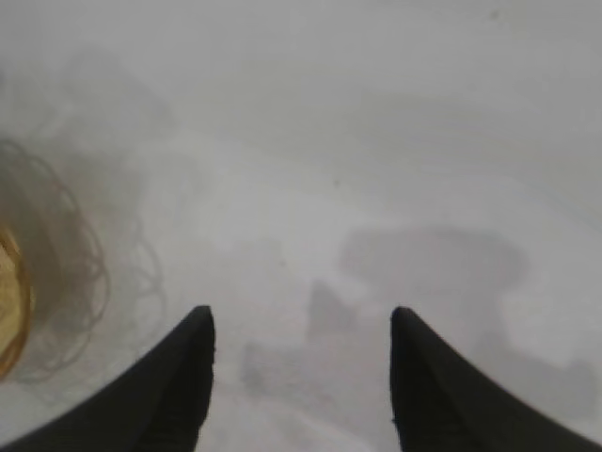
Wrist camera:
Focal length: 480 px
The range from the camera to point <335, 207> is 274mm.
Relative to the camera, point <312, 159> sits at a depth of 283mm.
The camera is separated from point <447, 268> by 252mm.
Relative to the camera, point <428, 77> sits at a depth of 275mm.
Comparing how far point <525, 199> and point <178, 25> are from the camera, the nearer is point <525, 199>.
